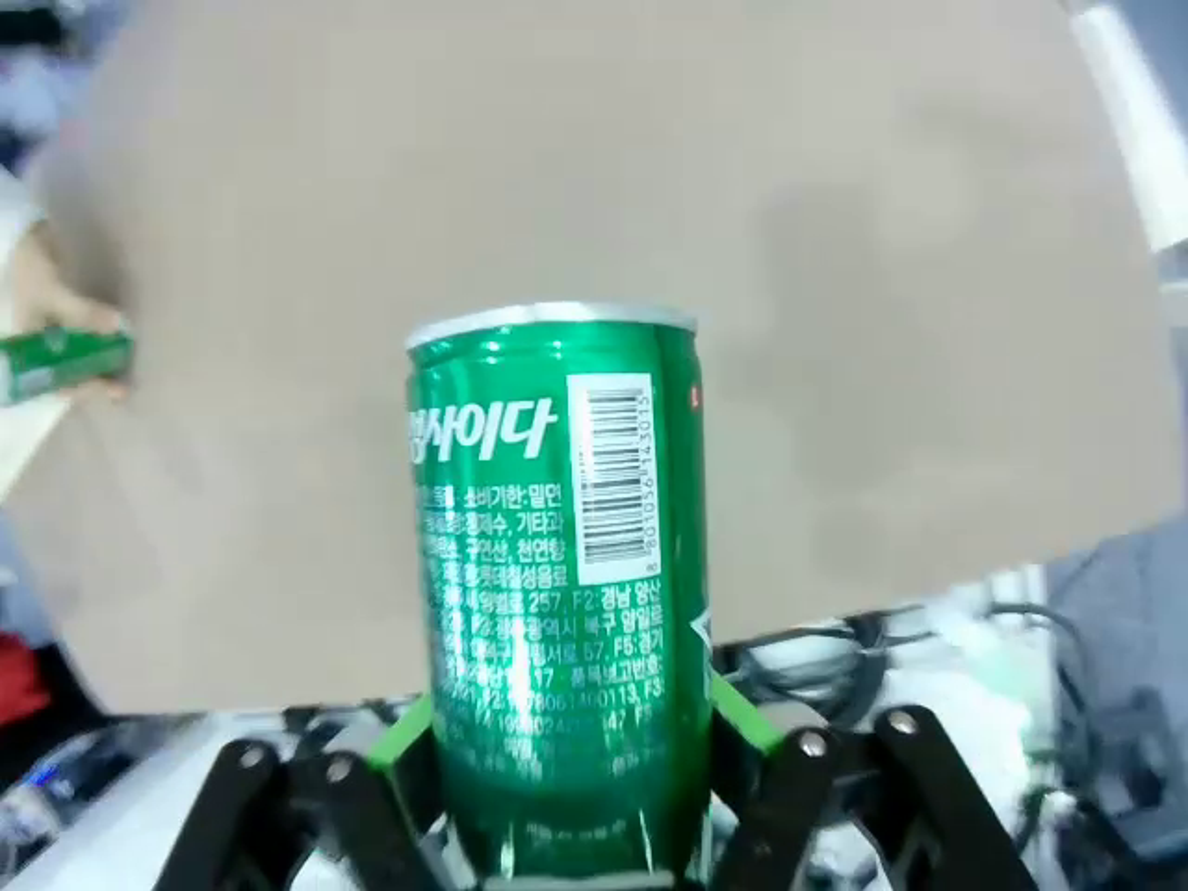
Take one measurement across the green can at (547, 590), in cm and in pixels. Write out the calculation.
Real span ≈ 4.4 cm
Opposite edges: (426, 595), (704, 585)
Apparent span = √((704 - 426)² + (595 - 585)²) = 278 px
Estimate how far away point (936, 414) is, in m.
0.306
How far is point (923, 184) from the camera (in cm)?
27.1
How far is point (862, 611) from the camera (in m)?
0.352
